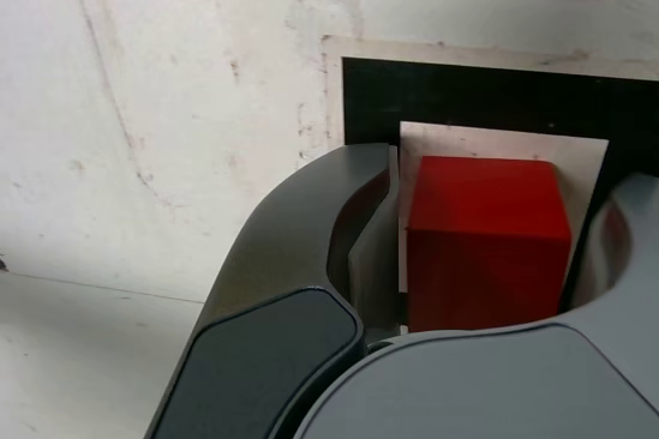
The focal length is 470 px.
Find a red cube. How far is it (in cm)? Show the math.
Position in the image: (489, 234)
Opposite edges: (407, 243), (569, 243)
Apparent size = 569 − 407 = 162 px
Actual size ≈ 3.8 cm
Distance = focal length × actual size ÷ apparent size = 470 × 3.8 ÷ 162 = 11.0 cm
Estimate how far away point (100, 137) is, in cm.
16.5
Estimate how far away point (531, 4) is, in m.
0.120
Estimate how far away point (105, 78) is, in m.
0.152
